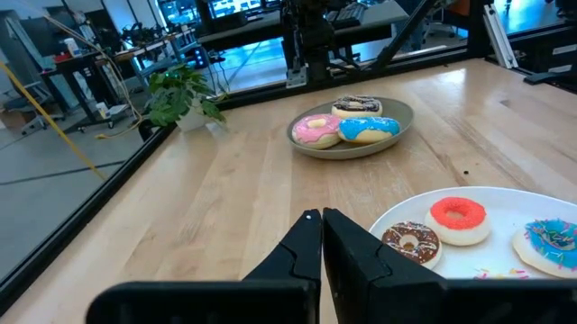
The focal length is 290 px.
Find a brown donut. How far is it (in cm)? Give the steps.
Location: (413, 239)
Edge pixels: (392, 226), (436, 254)
Span in pixels = sqrt((436 - 392)**2 + (254 - 226)**2) = 52 px
Physical span ~ 4.1 cm
Distance = focal length * physical span / span in pixels = 290 * 4.1 / 52 = 22.9 cm
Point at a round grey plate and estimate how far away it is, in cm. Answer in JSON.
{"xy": [398, 111], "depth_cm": 46.5}
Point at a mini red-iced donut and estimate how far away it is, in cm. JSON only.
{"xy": [455, 217], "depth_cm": 25.0}
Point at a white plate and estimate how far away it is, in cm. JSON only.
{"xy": [516, 207], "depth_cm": 25.4}
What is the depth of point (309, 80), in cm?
70.6
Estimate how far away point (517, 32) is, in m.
0.646
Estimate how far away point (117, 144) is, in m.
3.078
